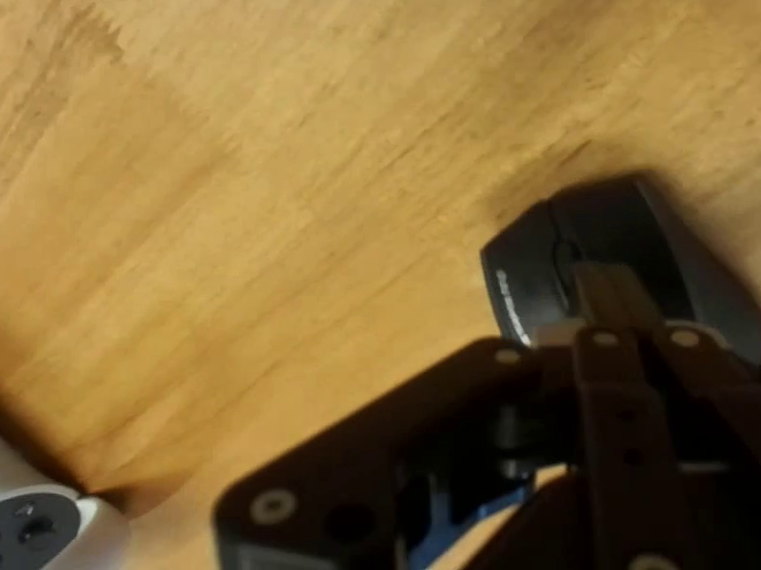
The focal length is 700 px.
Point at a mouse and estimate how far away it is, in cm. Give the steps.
Position in the image: (607, 221)
Opposite edges: (481, 251), (732, 271)
Size in pixels = sqrt((732 - 481)^2 + (271 - 251)^2) = 252 px
Real size: about 7.4 cm
Distance = focal length * real size / size in pixels = 700 * 7.4 / 252 = 20.6 cm
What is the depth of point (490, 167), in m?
0.210
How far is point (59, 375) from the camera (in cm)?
29.3
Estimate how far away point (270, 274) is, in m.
0.246
